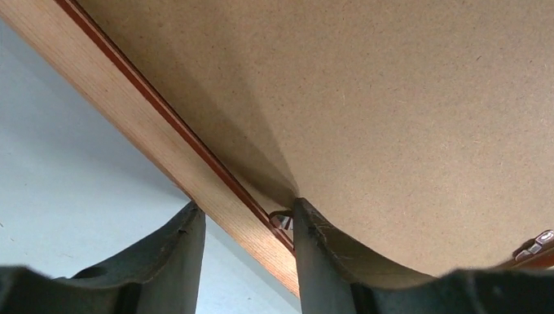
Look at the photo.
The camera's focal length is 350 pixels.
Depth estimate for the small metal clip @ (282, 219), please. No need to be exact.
16 centimetres
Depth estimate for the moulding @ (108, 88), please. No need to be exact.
11 centimetres
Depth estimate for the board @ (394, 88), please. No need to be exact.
14 centimetres
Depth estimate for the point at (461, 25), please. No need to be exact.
13 centimetres
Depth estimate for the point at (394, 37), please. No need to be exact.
12 centimetres
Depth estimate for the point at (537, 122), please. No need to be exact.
16 centimetres
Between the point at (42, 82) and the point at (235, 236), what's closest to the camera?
the point at (42, 82)
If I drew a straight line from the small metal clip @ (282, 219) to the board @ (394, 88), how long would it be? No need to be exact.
7 centimetres
